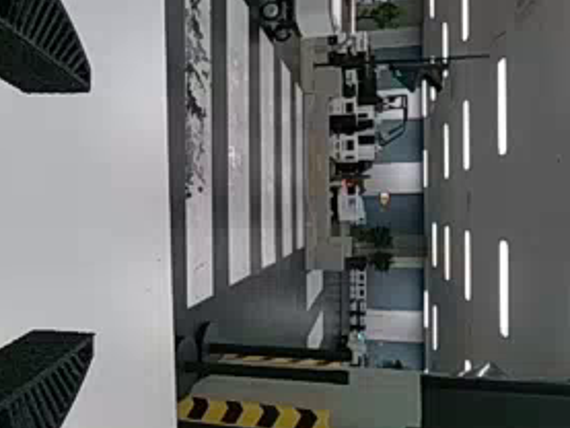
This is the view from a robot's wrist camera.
- the spot at pixel (161,21) z distance from camera: 0.59 m.
- depth excess of the spot at pixel (299,15) over the spot at pixel (190,256): 1.56 m.
- the spot at pixel (558,81) depth estimate: 4.31 m.
- the spot at pixel (44,262) depth estimate: 0.38 m.
